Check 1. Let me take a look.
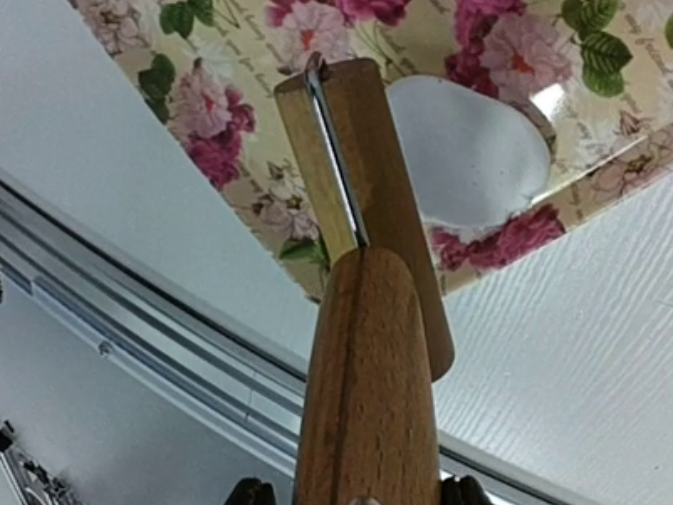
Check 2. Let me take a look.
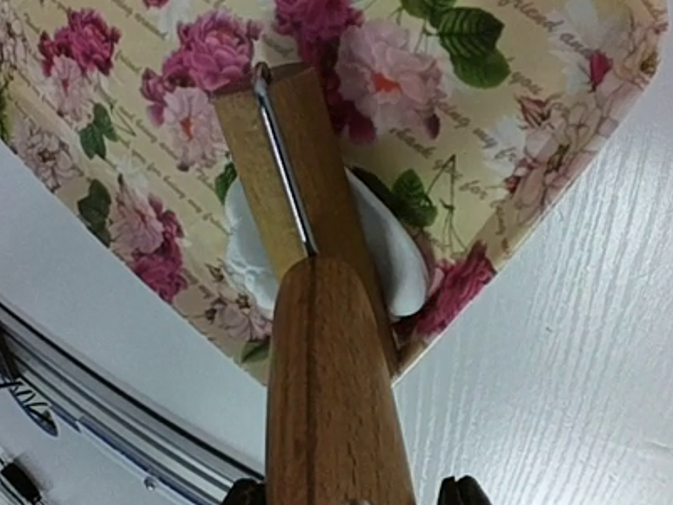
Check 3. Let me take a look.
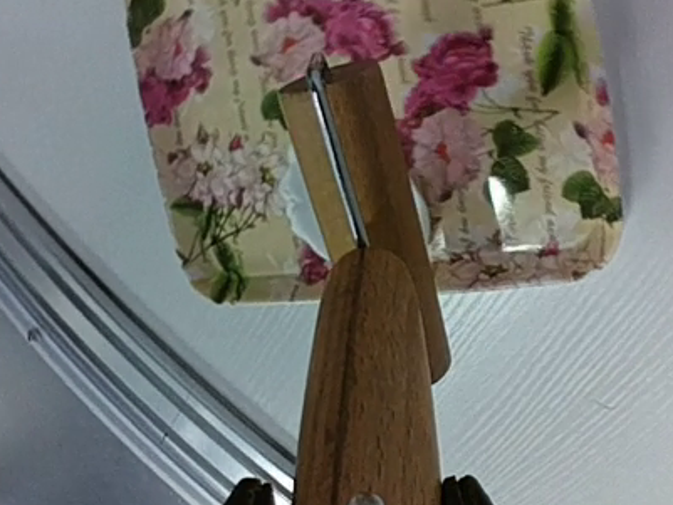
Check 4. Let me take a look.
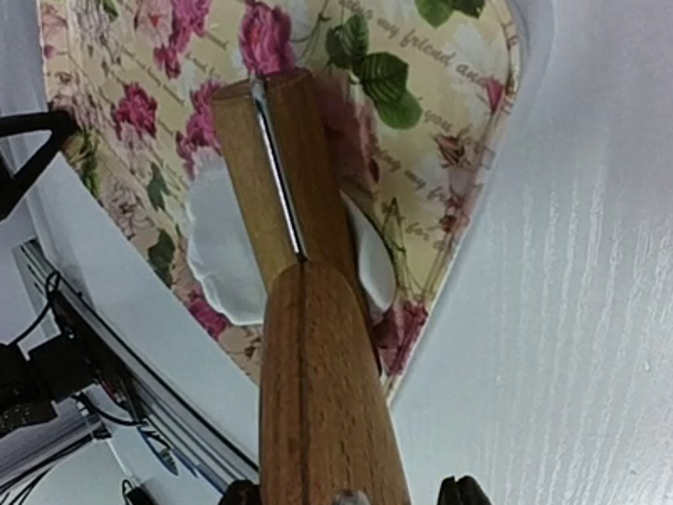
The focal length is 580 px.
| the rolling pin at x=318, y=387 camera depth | 108 mm |
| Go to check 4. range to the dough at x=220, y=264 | 192 mm |
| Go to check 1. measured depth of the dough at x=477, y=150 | 211 mm |
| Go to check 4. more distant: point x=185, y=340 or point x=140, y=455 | Point x=140, y=455 |
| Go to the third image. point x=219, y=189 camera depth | 287 mm |
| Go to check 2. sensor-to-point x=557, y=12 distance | 125 mm |
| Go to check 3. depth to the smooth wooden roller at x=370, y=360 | 109 mm |
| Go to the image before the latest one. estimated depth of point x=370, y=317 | 120 mm |
